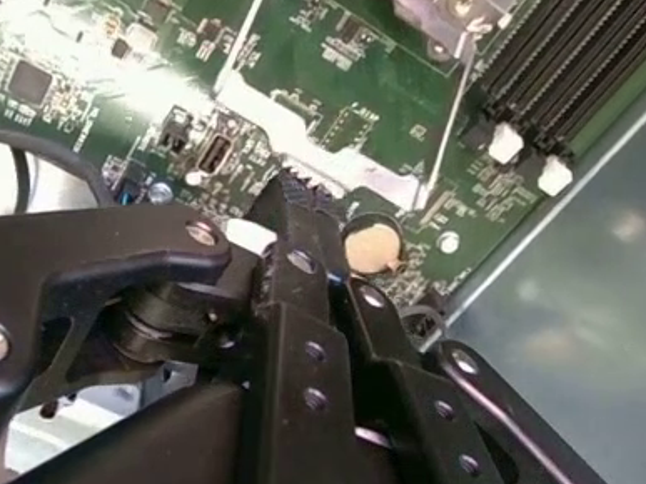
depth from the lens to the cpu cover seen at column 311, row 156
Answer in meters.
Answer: 0.216 m
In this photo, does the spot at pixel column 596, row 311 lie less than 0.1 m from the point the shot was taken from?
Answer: No
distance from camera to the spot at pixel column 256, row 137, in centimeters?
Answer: 21.1 cm
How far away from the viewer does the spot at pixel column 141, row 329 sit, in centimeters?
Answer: 10.6 cm
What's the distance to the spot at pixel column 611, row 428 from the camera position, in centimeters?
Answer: 22.9 cm
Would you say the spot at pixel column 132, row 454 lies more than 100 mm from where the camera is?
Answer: No
